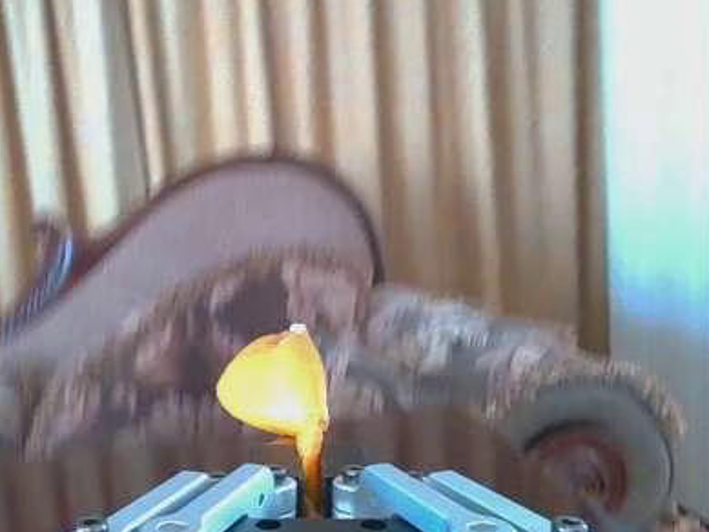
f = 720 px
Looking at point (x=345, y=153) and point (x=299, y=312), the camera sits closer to point (x=299, y=312).
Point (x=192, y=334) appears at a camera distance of 1.41 m.
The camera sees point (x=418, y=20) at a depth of 2.32 m.
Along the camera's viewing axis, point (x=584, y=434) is 0.98 m out.
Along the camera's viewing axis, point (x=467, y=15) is 2.33 m out.
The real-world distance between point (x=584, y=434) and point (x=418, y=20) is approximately 1.68 m.
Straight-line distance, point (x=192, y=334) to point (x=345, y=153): 1.06 m.
